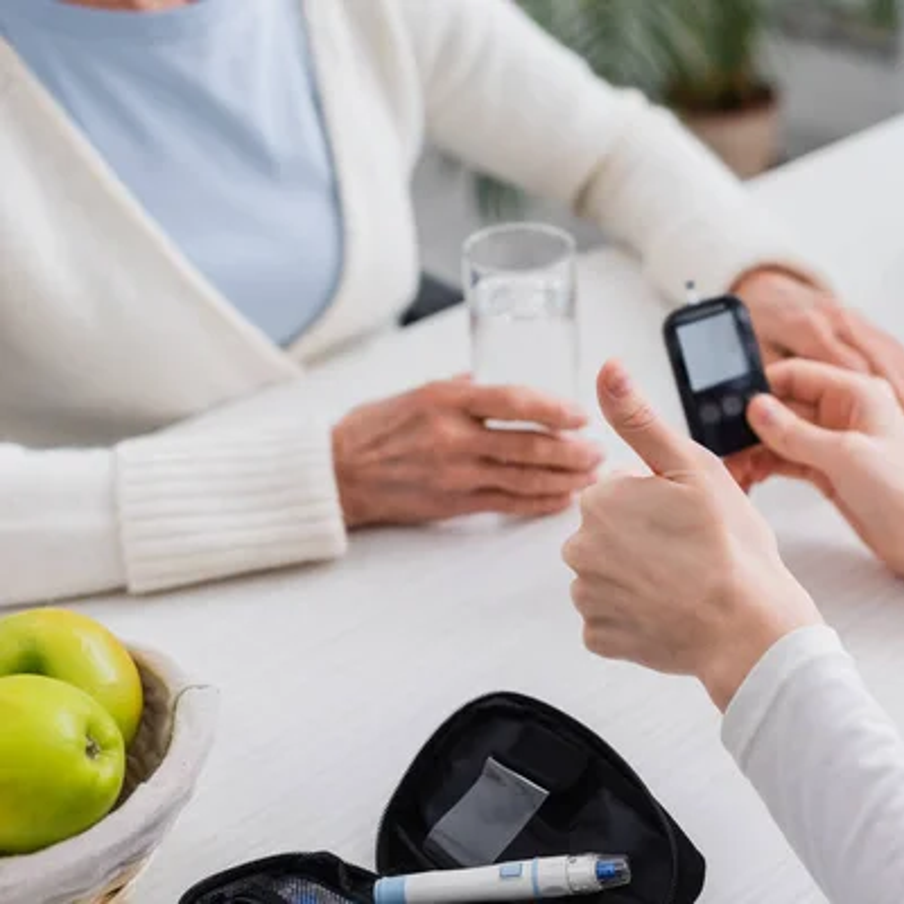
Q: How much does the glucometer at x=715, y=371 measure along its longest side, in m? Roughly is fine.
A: approximately 0.08 m
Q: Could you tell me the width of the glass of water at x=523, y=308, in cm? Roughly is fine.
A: approximately 6 cm
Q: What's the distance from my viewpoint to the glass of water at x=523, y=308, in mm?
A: approximately 1418 mm
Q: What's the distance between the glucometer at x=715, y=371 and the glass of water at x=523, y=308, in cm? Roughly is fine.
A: approximately 15 cm
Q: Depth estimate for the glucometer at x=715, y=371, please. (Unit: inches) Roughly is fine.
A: approximately 52 in
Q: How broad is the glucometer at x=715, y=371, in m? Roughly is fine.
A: approximately 0.05 m
